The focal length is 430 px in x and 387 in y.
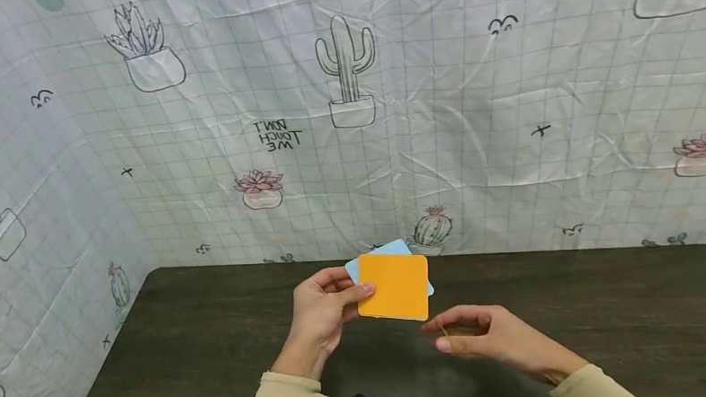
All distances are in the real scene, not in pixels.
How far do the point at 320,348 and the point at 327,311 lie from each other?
4.5cm

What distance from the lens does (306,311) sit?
1.611 ft

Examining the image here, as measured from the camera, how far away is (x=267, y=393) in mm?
437

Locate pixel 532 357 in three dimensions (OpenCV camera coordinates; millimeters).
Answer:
(178, 178, 482)

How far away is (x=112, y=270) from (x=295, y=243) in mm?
310

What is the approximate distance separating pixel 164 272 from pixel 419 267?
510 mm

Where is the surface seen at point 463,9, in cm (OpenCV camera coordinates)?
(11.8, -22.9, 48.9)

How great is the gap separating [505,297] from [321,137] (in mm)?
393

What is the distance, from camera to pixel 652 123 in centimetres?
61.3

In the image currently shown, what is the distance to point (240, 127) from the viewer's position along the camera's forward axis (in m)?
0.60

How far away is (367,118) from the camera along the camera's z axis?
1.943ft

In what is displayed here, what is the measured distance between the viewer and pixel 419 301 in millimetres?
521

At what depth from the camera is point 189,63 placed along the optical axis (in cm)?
53.6

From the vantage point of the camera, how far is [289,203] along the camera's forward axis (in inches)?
27.49

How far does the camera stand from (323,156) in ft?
2.08

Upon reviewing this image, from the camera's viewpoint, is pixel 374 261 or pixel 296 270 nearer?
pixel 374 261

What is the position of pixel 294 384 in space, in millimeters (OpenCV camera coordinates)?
(-61, 211, 446)

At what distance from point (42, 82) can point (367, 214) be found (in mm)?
519

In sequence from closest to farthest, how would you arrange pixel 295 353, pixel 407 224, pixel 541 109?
1. pixel 295 353
2. pixel 541 109
3. pixel 407 224

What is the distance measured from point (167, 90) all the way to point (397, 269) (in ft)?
1.30

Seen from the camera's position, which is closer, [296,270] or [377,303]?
[377,303]

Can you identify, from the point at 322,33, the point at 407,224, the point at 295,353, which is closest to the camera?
the point at 295,353
